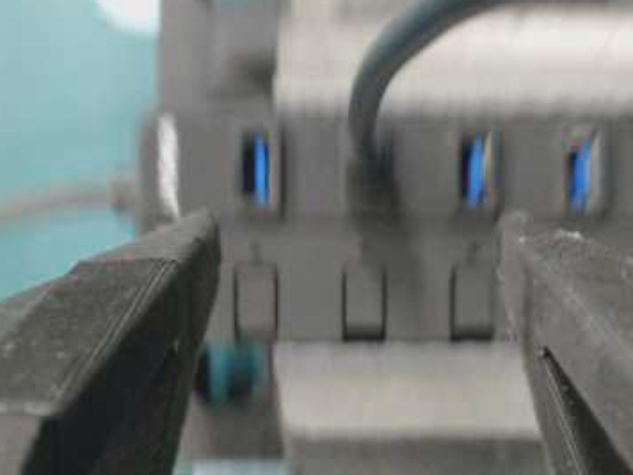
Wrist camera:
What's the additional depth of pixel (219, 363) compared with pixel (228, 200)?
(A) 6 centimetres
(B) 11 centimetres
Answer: A
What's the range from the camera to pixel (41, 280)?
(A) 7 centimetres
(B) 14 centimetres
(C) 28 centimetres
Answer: C
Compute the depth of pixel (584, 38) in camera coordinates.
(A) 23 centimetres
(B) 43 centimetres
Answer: A
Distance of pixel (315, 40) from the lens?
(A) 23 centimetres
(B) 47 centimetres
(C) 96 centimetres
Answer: A
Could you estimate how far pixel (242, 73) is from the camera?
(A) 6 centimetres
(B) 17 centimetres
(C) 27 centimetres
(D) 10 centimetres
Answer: C
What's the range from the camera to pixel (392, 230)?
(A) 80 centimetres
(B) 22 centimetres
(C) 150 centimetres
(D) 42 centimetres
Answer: B
